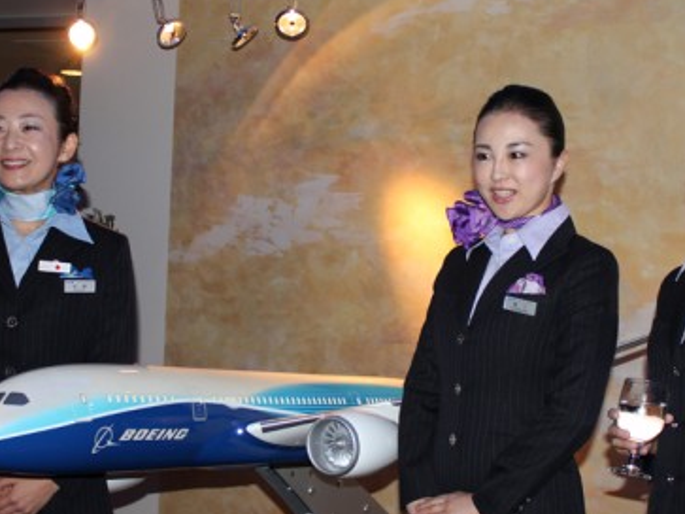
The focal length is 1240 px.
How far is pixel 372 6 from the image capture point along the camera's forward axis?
180 inches

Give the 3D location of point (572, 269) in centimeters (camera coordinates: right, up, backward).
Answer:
(47, -3, -255)

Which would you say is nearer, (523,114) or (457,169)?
(523,114)

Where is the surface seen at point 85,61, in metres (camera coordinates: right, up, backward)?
(-1.09, 0.83, -5.32)

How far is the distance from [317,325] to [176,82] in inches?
47.8

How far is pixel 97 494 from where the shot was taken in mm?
2748

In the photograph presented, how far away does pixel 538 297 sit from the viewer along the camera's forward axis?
254cm

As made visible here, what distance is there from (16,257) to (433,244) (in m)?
1.94

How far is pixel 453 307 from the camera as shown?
270cm

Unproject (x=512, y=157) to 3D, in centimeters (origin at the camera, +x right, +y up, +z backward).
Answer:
(36, 21, -265)

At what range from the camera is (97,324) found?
9.23ft

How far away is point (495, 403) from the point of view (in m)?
2.54

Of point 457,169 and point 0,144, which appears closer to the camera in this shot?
point 0,144

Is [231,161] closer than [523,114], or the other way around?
[523,114]

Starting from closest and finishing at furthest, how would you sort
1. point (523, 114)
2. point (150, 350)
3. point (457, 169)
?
point (523, 114) < point (457, 169) < point (150, 350)

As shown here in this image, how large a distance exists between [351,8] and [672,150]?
1.39 meters

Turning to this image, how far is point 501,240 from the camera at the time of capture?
2684mm

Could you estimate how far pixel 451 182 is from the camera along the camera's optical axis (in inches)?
171

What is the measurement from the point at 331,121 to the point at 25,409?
2.33m

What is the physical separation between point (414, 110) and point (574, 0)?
70 cm

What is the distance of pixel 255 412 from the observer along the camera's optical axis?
3164 millimetres

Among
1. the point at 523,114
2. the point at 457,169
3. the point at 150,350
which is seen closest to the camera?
the point at 523,114

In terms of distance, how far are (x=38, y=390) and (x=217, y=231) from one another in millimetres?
2367
